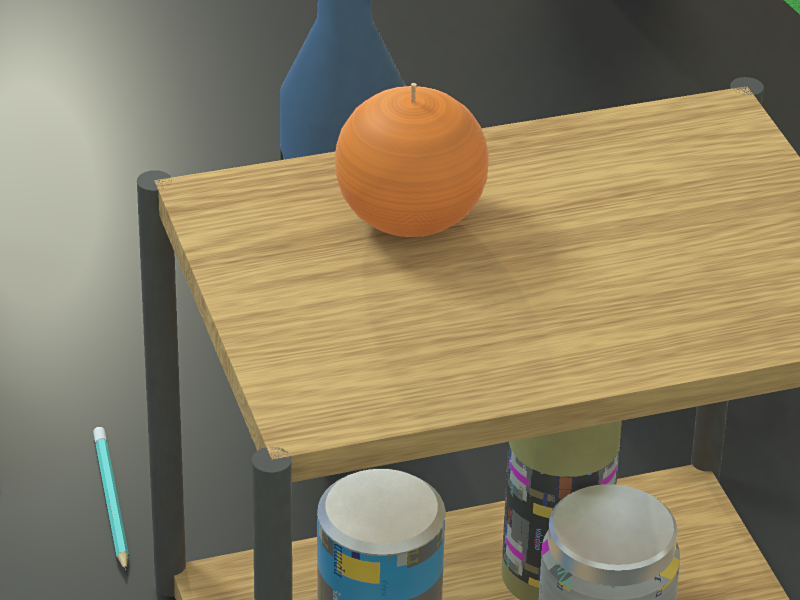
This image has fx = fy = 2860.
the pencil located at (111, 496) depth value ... 167 cm
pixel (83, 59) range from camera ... 206 cm
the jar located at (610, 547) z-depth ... 149 cm
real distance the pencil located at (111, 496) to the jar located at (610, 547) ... 33 cm
